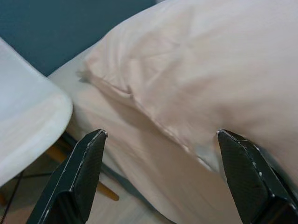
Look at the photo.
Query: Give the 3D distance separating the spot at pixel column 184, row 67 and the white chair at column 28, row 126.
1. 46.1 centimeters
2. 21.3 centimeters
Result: 1
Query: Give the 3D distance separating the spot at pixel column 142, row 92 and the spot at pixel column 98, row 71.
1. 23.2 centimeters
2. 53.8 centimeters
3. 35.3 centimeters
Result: 1
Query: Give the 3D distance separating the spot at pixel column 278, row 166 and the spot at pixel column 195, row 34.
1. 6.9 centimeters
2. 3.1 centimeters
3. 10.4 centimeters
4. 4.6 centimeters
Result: 3
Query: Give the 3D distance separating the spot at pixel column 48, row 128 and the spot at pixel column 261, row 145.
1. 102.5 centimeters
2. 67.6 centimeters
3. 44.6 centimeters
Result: 3
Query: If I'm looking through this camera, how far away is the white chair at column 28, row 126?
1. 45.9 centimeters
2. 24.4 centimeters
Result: 1
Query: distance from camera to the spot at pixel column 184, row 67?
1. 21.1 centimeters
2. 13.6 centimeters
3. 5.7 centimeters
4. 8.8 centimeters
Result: 2
